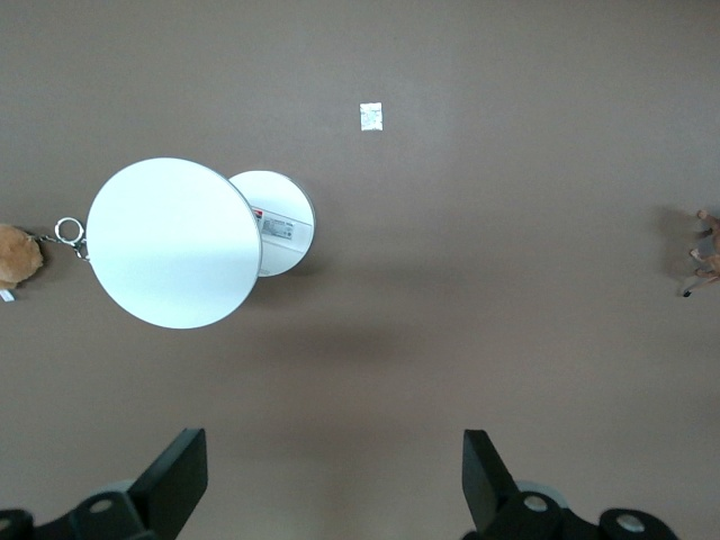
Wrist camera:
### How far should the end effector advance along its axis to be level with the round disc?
Approximately 13.5 centimetres

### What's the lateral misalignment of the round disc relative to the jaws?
11.9 centimetres to the left

